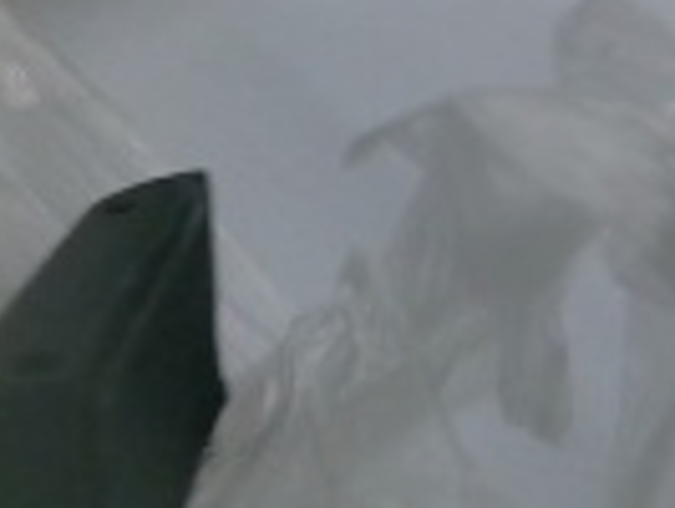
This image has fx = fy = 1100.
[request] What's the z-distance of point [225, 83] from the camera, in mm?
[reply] Roughly 305 millimeters from the viewpoint.
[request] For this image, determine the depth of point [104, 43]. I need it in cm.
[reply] Depth: 33.4 centimeters.
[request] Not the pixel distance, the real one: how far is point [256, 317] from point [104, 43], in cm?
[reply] I get 13.1 centimeters.
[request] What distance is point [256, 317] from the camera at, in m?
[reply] I'd estimate 0.242 meters.
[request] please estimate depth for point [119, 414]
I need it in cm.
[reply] 7.2 centimeters or so.
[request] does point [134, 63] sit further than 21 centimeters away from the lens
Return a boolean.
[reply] true
